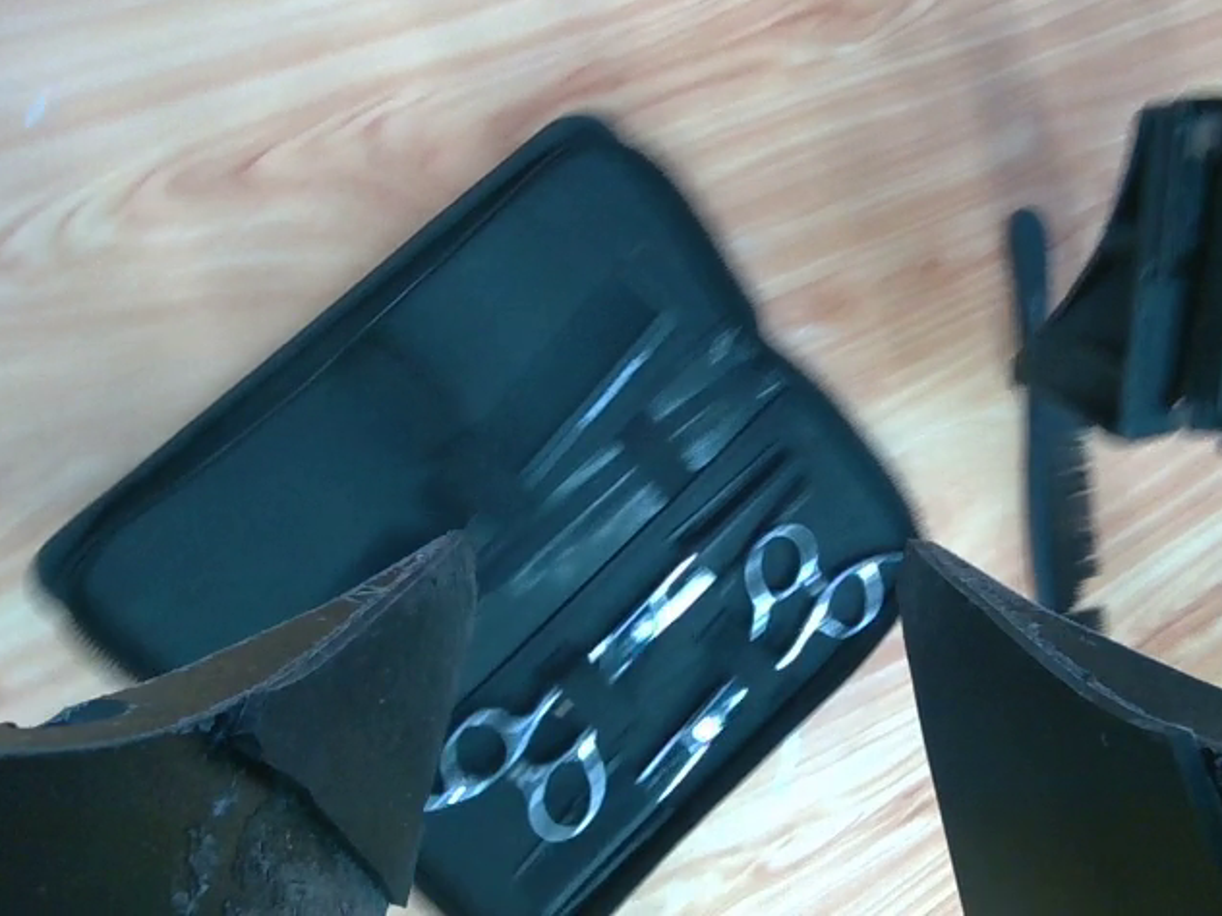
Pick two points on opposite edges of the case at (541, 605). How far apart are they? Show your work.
Physical size ≈ 21.0 cm
Edge pixels: (309, 326), (708, 806)
Size in pixels = √((708 − 309)² + (806 − 326)²) = 624 px
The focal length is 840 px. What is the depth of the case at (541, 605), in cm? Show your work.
Distance from the camera = focal length × physical size / size in pixels = 840 × 21.0 / 624 = 28.3 cm
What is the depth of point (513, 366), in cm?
26.7
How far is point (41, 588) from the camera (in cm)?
22.6
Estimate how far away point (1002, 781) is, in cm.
10.2
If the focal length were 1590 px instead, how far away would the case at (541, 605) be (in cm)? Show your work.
Distance from the camera = focal length × physical size / size in pixels = 1590 × 21.0 / 624 = 53.5 cm
